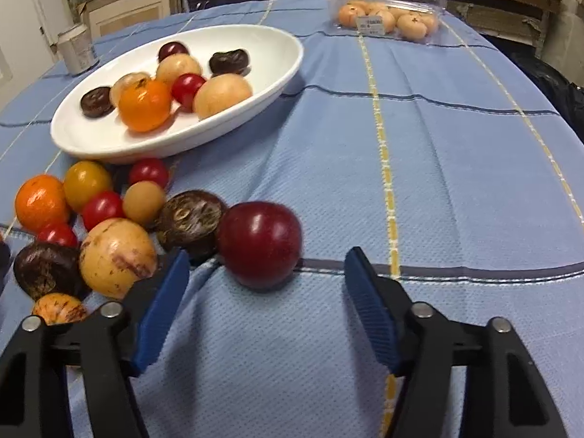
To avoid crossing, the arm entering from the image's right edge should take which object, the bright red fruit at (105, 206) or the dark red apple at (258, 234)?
the dark red apple

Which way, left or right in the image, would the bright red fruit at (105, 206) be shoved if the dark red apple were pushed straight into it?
left

